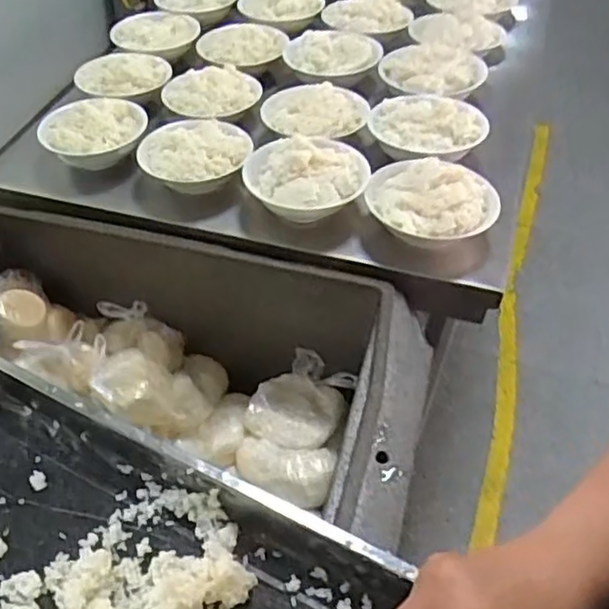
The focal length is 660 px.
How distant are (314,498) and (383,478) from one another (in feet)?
0.685

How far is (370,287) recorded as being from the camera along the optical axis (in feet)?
2.897

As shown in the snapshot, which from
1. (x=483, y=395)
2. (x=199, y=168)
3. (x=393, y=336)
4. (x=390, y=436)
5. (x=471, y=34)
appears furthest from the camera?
(x=483, y=395)

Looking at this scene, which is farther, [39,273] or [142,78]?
[142,78]

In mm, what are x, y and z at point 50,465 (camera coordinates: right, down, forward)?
(-264, 168, 641)

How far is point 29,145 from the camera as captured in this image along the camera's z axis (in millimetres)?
999

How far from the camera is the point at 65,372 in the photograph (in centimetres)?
93.8

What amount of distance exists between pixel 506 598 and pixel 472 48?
110.6 centimetres

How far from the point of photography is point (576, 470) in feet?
5.496

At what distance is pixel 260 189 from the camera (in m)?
0.921

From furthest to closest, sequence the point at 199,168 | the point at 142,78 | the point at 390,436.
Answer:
the point at 142,78 → the point at 199,168 → the point at 390,436

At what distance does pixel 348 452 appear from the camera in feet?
2.382

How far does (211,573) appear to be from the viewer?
0.556 m

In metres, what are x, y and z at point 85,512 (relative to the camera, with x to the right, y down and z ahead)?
(-0.217, 0.206, 0.615)

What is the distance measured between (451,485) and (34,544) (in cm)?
118.3

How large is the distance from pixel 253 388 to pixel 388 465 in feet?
1.367

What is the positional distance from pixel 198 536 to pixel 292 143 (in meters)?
0.586

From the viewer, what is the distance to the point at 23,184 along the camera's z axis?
3.319 feet

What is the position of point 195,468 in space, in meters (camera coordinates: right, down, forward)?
(-0.104, 0.154, 0.600)

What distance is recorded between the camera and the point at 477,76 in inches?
47.09

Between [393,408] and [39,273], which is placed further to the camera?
[39,273]

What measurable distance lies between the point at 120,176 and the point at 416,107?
481mm

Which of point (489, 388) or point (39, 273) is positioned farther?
point (489, 388)
